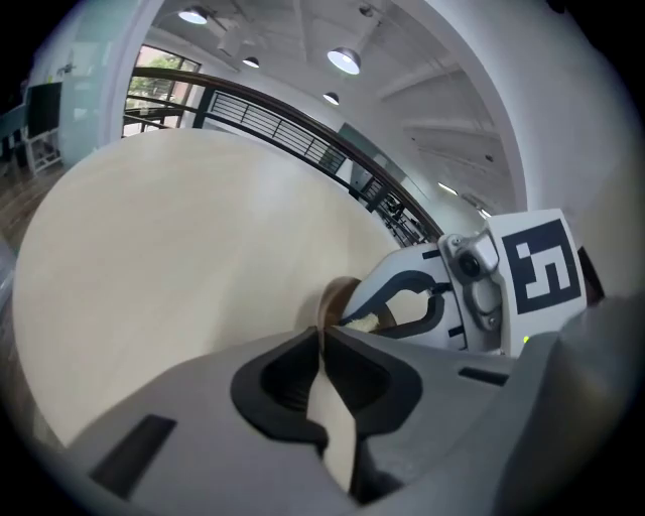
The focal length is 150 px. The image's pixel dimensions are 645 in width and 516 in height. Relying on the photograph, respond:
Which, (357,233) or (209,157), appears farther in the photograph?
(357,233)

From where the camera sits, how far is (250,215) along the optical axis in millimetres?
231

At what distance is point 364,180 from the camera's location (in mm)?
6080

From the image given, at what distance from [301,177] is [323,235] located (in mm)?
313

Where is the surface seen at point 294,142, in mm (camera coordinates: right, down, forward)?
(-1033, -4451, 5190)

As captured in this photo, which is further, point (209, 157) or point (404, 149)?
point (404, 149)

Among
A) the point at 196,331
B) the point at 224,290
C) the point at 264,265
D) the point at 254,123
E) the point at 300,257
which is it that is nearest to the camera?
the point at 196,331

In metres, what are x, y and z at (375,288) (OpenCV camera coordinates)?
(0.048, 0.030, 0.128)

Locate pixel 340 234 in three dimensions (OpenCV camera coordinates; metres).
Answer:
(0.047, -0.050, 0.369)

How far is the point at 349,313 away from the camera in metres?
0.13

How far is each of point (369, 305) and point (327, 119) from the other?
6.77 meters

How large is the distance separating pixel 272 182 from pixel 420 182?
7.81 m

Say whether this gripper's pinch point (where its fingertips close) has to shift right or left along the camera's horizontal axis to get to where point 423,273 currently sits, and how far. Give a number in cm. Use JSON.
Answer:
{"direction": "right", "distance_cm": 8.2}

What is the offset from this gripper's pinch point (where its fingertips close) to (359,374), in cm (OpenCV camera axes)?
(1.3, 1.2, -4.1)

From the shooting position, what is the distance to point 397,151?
513.2 cm

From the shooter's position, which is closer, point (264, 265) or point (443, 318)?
point (443, 318)

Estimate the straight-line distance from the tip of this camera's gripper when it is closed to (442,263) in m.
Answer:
0.11

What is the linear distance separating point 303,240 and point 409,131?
7.14 metres

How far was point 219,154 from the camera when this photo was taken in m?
0.31

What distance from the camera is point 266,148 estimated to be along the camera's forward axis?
0.55 m

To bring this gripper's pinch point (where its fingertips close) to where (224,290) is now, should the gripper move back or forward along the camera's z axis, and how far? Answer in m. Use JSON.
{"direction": "forward", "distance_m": 0.025}

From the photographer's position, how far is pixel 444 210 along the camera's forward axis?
5.61 metres

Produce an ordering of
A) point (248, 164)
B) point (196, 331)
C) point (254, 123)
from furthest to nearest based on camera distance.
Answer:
point (254, 123) > point (248, 164) > point (196, 331)

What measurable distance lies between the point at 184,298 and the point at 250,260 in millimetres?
85

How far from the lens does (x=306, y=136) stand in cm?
502.6

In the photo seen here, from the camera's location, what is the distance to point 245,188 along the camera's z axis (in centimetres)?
27.1

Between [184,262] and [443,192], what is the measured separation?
8.67 meters
